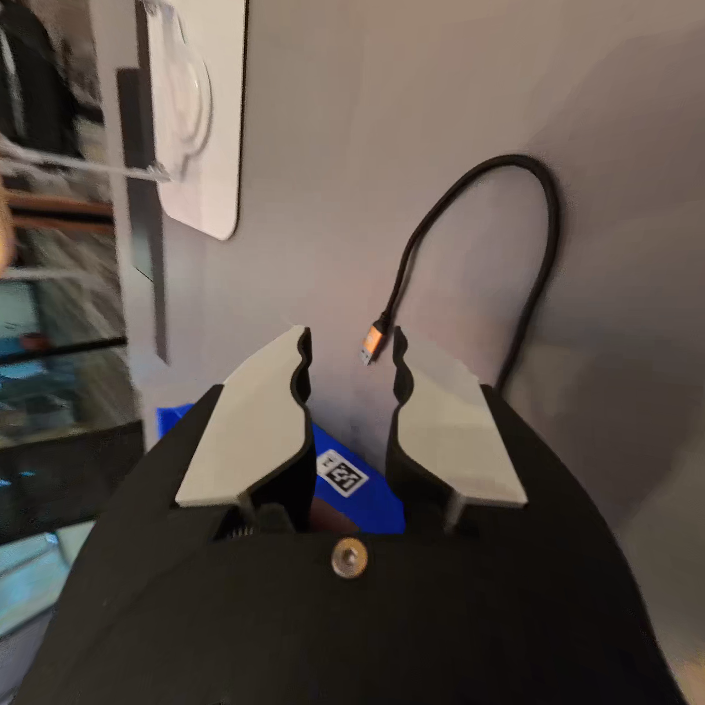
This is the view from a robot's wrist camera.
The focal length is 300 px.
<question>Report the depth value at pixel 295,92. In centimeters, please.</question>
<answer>21.5</answer>
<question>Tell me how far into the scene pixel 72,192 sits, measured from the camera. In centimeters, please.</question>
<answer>284.0</answer>
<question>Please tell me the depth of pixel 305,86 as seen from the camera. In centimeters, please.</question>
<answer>20.9</answer>
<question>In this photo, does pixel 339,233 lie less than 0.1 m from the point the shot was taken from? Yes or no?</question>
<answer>no</answer>
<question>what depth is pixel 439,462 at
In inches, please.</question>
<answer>2.7</answer>
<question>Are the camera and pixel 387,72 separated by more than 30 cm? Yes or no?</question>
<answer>no</answer>
